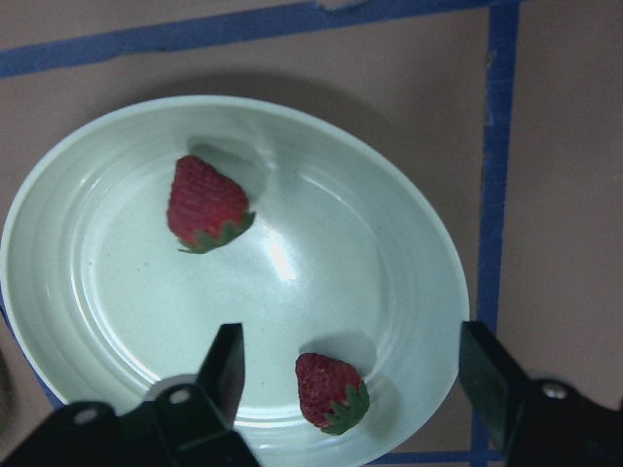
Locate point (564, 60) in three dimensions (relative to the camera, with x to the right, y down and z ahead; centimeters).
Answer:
(8.7, -6.1, 16.1)

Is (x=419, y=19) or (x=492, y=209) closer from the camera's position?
(x=419, y=19)

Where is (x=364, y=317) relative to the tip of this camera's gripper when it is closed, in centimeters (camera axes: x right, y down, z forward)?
(1.0, 0.2, 5.5)

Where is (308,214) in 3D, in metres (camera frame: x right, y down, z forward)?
(-0.005, -0.007, 0.191)

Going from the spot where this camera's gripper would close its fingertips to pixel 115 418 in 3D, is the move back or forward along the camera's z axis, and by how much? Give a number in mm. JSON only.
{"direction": "back", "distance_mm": 64}

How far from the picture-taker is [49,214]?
18.8cm

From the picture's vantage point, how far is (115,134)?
172 mm

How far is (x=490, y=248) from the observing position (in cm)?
19.7

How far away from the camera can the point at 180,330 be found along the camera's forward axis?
225mm

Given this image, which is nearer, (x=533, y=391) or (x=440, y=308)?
(x=533, y=391)

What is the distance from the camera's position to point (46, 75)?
17.5cm

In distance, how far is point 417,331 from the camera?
0.685ft

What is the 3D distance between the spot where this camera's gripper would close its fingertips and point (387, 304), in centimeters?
5.3

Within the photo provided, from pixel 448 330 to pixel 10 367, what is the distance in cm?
23.7

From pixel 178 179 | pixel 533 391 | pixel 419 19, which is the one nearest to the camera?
pixel 533 391

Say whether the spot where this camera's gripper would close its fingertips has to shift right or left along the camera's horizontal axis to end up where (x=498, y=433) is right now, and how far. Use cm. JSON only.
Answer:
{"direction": "right", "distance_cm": 3.5}

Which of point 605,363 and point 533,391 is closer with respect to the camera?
point 533,391

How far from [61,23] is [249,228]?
103 millimetres

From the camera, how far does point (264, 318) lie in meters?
0.219

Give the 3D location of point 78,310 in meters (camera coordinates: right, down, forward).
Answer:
(-0.115, 0.038, 0.217)

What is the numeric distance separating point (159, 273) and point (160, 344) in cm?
4.3

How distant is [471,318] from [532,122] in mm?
94

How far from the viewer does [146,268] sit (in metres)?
0.209

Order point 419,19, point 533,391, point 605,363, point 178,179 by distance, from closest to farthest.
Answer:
point 533,391 → point 419,19 → point 178,179 → point 605,363

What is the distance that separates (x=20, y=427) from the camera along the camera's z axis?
27.5 cm

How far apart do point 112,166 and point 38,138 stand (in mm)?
36

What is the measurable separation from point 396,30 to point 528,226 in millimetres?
97
